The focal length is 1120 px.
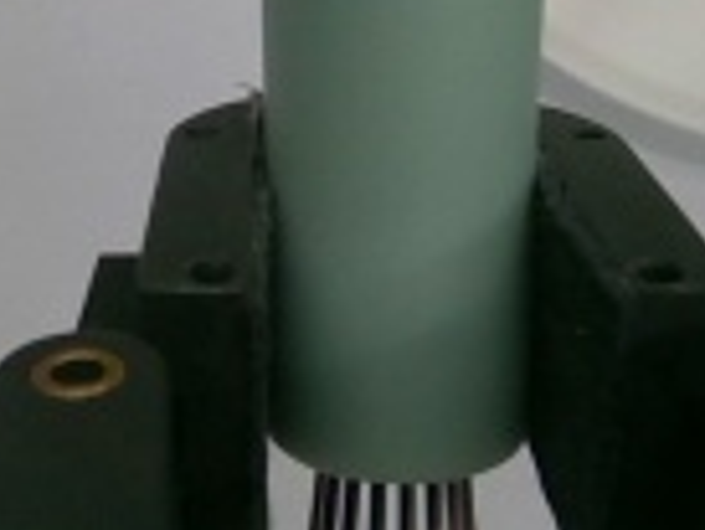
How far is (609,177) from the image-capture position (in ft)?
0.310

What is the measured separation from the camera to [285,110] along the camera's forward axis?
0.292ft

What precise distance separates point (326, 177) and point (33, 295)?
0.162 meters

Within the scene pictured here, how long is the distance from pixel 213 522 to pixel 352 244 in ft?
0.077

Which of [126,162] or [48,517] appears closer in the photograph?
[48,517]

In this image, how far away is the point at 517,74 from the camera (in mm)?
87

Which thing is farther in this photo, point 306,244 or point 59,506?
point 306,244

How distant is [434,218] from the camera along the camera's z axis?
0.290 ft

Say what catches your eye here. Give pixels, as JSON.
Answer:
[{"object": "wire balloon whisk", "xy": [398, 33]}]

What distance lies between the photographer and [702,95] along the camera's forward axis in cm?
28.8

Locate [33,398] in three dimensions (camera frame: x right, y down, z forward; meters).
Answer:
(-0.020, 0.008, 0.069)

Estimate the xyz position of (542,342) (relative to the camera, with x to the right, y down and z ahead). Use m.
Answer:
(0.015, 0.006, 0.093)

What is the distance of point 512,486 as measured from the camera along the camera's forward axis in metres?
0.243

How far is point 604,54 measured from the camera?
28.5 cm

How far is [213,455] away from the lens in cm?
7.9

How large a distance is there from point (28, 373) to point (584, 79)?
22.9cm

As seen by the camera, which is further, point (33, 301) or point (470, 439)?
point (33, 301)
